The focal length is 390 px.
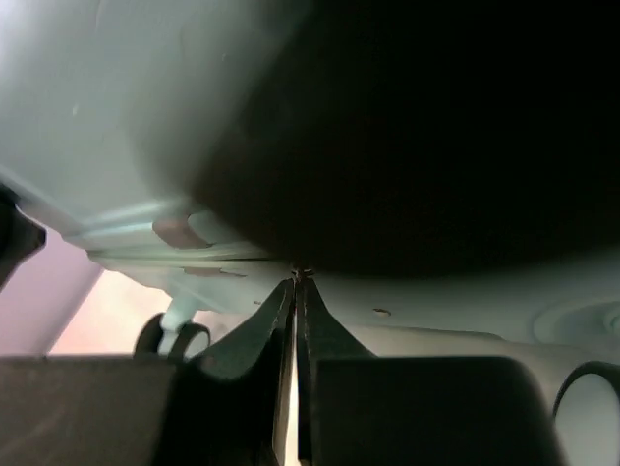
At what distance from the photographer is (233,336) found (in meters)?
0.091

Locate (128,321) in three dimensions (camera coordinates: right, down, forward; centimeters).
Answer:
(-24.1, 11.8, 51.2)

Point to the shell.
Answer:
(123, 116)

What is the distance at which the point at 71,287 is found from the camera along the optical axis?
708 mm

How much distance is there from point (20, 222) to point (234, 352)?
0.761 ft

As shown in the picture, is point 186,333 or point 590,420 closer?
point 590,420

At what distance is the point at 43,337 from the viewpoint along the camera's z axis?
69.3cm

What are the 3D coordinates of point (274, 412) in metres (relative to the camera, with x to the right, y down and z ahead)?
(-0.006, 0.032, 0.070)

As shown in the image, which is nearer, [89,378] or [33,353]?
[89,378]

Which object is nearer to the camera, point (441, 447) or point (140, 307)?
point (441, 447)

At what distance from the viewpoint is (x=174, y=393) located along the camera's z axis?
0.106 ft

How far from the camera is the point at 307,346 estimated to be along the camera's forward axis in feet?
0.276

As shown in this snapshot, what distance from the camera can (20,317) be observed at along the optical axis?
26.27 inches

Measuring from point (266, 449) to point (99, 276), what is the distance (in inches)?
30.55

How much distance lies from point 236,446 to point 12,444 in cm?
3.0

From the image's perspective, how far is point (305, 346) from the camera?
8.5 centimetres

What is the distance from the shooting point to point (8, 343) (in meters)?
0.662

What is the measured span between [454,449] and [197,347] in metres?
0.342
